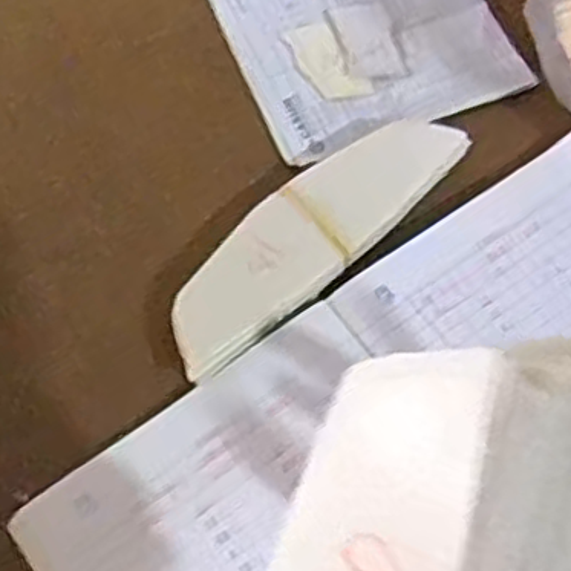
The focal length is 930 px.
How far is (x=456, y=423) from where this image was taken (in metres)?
0.18

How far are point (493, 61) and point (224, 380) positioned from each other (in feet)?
0.79

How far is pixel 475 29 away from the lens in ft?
1.73

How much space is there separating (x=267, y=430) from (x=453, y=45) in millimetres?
251

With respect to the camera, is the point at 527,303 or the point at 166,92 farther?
the point at 166,92

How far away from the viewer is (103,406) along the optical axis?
1.420ft

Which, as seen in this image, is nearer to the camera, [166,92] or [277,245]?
[277,245]

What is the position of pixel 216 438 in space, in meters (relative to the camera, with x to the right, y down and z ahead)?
(-0.031, 0.068, 0.416)

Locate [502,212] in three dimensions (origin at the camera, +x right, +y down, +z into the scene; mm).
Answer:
(110, -37, 467)

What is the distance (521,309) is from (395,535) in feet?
0.90

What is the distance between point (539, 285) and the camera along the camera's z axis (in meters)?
0.45

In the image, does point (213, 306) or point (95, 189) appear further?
point (95, 189)

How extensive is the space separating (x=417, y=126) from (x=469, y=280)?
87 millimetres

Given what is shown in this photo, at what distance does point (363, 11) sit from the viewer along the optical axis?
0.53 metres

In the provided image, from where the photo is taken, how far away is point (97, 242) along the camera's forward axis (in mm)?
469

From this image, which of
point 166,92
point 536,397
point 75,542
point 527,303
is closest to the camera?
point 536,397

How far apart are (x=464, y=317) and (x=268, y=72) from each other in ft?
0.59

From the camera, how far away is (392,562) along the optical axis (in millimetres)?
190

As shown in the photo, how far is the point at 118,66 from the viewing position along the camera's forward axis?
51.5 centimetres

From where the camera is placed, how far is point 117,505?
0.41 m

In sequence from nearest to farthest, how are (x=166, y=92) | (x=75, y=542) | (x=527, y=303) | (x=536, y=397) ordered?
(x=536, y=397)
(x=75, y=542)
(x=527, y=303)
(x=166, y=92)

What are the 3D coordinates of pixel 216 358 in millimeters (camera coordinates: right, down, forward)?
(-31, 33, 425)

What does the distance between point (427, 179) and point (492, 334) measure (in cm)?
8.4
